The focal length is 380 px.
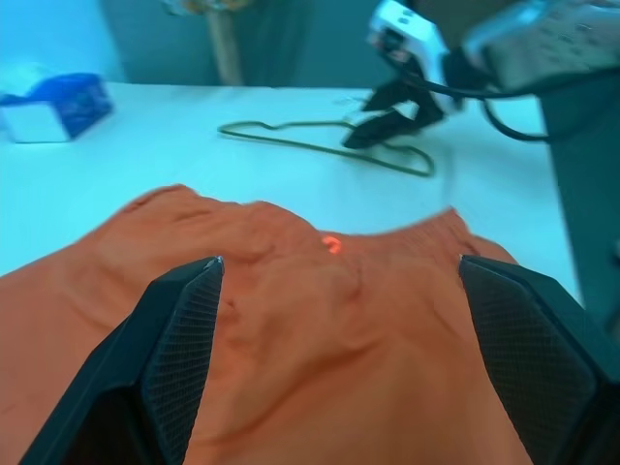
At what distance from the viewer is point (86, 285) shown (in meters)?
0.28

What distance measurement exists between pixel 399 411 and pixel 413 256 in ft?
0.39

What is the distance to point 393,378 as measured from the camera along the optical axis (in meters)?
0.19

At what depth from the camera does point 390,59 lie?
35.0cm

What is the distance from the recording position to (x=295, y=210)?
0.37m

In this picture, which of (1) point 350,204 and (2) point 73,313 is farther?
(1) point 350,204

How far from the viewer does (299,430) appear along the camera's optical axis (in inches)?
7.05

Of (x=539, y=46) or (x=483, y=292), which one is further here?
(x=539, y=46)

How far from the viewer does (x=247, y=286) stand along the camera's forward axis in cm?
24.6

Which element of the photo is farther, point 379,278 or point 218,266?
point 379,278

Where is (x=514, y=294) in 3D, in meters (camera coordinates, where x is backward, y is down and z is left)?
(-0.078, 0.012, -0.041)

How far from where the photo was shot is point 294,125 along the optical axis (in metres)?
0.52

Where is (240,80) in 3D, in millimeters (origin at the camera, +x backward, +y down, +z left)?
(-729, -292, 136)

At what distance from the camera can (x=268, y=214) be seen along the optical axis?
0.951ft

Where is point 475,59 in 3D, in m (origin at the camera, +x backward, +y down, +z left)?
(-0.315, -0.144, -0.134)

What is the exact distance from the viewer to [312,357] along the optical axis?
19.9cm

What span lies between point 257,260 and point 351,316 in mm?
80

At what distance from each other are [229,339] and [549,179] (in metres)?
0.32

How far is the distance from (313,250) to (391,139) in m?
0.20

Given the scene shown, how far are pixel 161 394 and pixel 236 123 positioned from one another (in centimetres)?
52.4

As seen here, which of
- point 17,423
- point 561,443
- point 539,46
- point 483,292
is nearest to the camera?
point 561,443

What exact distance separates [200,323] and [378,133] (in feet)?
1.18

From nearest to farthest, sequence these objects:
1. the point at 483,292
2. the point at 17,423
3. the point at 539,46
the point at 483,292 → the point at 17,423 → the point at 539,46
